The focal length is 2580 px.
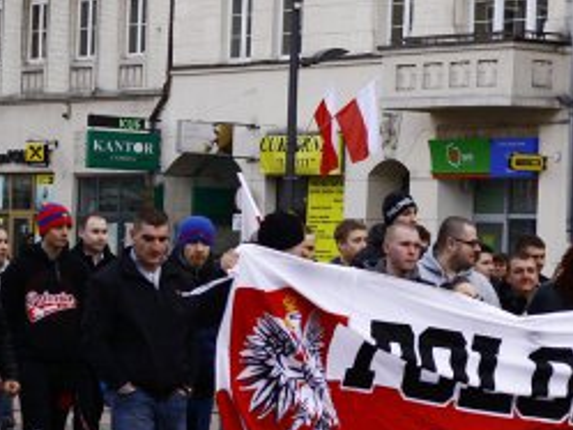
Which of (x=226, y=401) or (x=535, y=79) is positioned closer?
(x=226, y=401)

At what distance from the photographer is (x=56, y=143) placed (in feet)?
175

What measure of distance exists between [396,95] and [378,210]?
3.19m

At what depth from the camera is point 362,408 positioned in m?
13.6

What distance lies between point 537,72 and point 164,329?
27755mm

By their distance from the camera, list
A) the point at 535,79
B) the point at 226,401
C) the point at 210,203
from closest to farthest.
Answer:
1. the point at 226,401
2. the point at 535,79
3. the point at 210,203

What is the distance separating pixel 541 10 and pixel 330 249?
18.1 feet

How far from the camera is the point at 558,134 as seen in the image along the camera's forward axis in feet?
135

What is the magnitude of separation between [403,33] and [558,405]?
101 feet

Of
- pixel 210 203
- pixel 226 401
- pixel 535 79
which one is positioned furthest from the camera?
pixel 210 203

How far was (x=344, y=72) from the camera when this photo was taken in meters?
45.5

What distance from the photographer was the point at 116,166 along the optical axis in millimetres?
49176

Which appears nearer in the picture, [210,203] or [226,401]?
[226,401]

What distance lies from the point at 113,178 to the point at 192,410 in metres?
36.9

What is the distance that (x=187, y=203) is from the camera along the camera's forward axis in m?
50.2

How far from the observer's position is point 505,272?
17205mm

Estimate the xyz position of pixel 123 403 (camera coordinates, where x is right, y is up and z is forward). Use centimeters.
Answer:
(-85, -98, 1351)

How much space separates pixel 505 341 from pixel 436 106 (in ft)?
92.6

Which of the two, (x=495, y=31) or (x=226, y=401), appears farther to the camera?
(x=495, y=31)

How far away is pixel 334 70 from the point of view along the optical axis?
45731 millimetres

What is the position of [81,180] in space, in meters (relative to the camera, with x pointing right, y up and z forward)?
(-4.15, 0.70, 52.83)

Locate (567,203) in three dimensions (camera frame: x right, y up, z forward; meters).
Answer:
(4.46, 0.18, 40.88)

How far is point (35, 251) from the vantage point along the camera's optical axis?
17.4 metres
